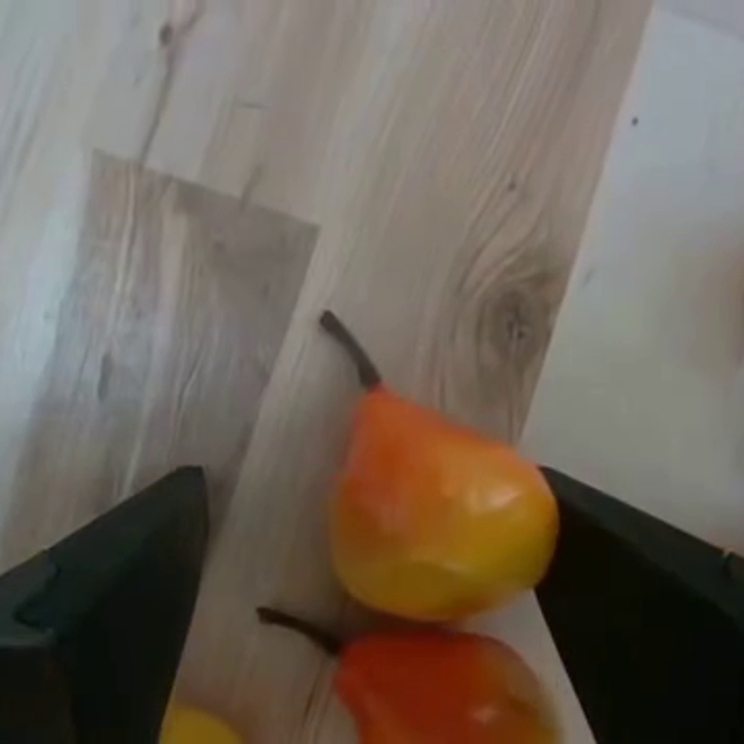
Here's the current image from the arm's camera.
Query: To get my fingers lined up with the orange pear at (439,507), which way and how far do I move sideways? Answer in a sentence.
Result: It's 0.7 cm to the right.
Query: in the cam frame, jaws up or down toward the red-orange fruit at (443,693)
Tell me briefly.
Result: Down, toward the red-orange fruit at (443,693).
